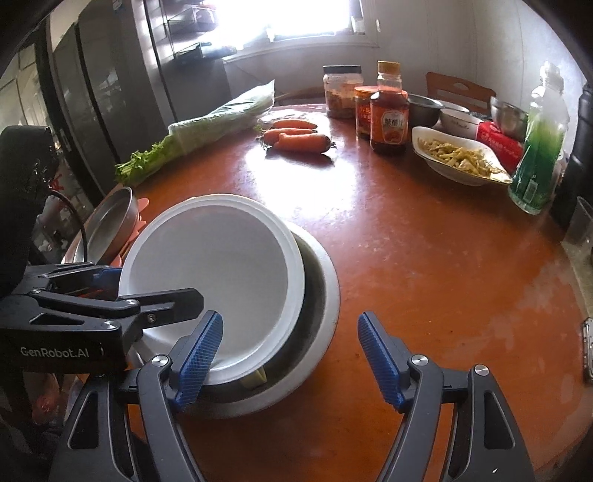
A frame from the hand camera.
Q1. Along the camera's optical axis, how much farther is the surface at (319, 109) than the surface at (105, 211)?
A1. 12.3 inches

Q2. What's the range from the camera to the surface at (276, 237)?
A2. 4.8 inches

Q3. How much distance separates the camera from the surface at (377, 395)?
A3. 4.7 inches

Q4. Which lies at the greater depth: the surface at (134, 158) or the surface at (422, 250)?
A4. the surface at (134, 158)

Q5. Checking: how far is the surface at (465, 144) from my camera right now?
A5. 11.3 inches

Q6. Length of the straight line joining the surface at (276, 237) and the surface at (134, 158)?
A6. 17.8 inches

